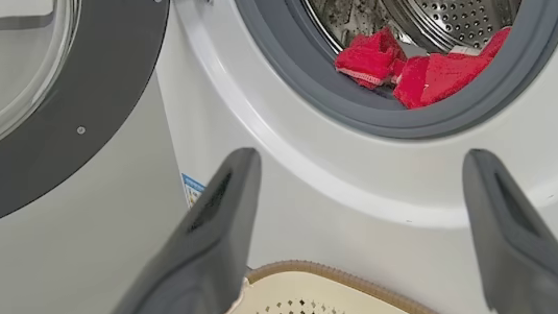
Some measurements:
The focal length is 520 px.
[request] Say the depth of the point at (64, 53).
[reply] Somewhere near 43.2 centimetres.
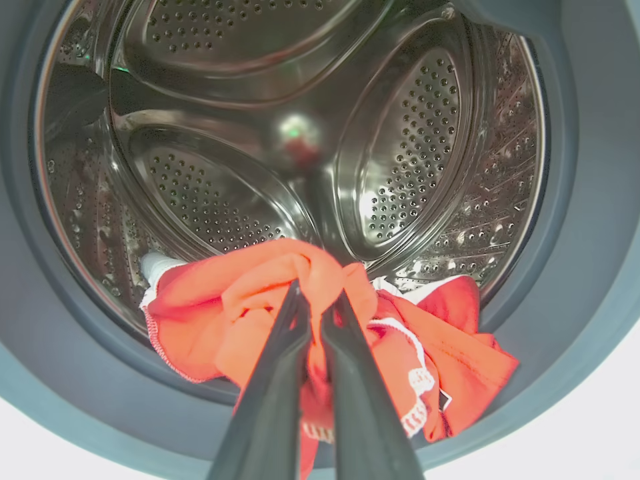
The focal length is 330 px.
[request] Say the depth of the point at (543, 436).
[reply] Somewhere near 18.7 centimetres.
